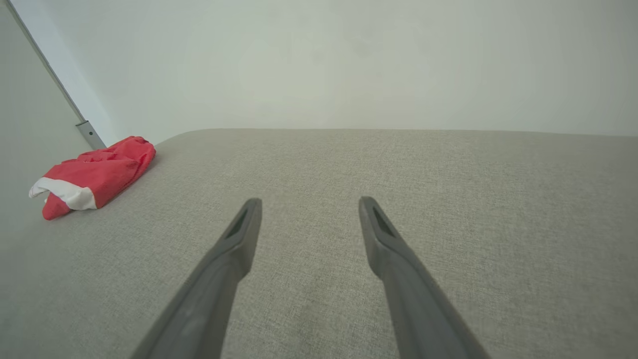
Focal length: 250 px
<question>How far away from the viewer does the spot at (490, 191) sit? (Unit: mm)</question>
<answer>It's roughly 218 mm from the lens.</answer>
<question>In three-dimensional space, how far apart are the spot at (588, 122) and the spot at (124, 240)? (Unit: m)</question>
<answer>About 0.711 m.</answer>
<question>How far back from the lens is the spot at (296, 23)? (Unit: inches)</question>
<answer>That's 19.4 in.</answer>
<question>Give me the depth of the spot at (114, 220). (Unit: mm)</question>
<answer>Looks like 300 mm.</answer>
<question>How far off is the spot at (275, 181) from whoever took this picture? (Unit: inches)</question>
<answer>The spot at (275, 181) sits about 11.5 in away.</answer>
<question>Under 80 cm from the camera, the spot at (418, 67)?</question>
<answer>yep</answer>
